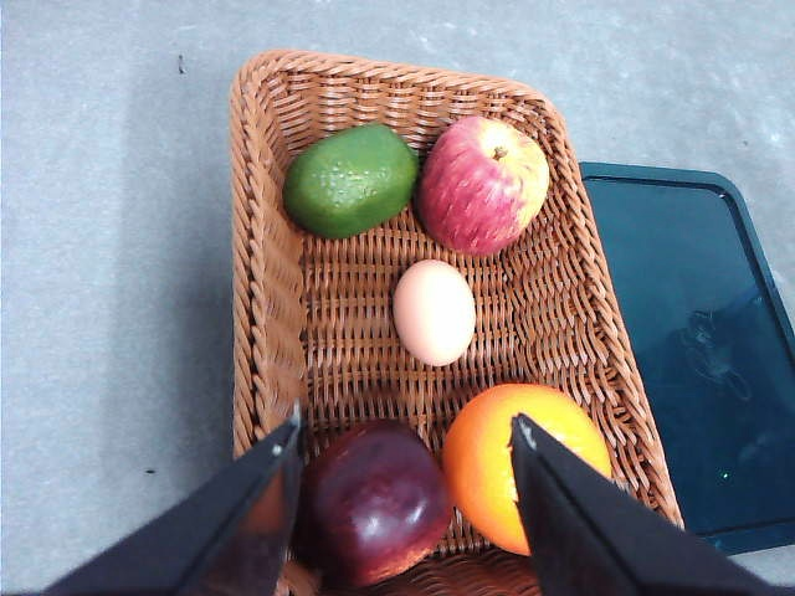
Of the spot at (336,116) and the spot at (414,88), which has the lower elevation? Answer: spot at (336,116)
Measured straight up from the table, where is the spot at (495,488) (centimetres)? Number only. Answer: 6.4
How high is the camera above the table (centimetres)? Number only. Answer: 30.2
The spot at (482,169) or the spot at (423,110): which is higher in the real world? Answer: spot at (482,169)
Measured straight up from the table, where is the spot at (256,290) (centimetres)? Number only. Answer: 6.5
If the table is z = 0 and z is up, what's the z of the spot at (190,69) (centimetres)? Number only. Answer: 0.0
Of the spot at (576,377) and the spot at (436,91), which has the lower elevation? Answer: spot at (576,377)
